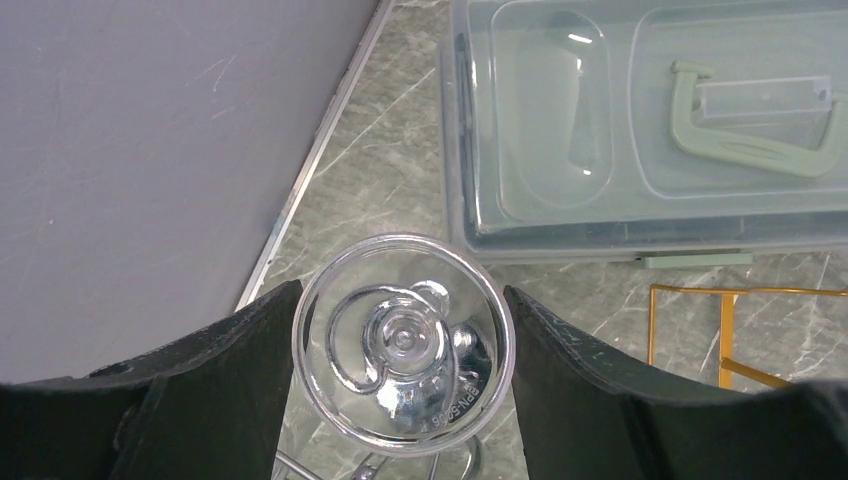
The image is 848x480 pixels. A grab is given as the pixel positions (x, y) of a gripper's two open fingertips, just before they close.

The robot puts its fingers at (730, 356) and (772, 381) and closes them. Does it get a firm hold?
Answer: Yes

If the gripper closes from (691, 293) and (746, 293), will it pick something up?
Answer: No

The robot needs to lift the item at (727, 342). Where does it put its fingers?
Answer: [[685, 310], [738, 311]]

